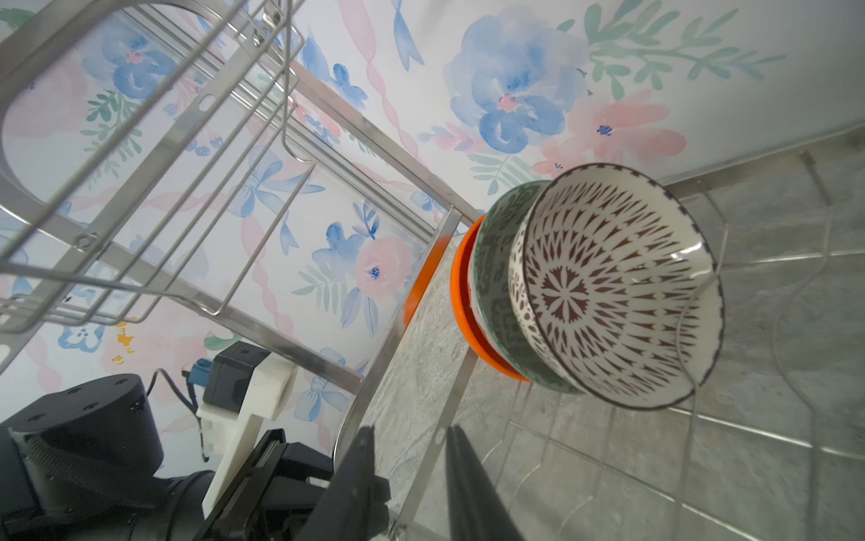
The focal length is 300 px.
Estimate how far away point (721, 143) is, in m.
0.248
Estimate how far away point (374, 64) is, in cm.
38.5
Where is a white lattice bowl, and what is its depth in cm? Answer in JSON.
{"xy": [611, 262], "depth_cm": 18.5}
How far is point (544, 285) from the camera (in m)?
0.183
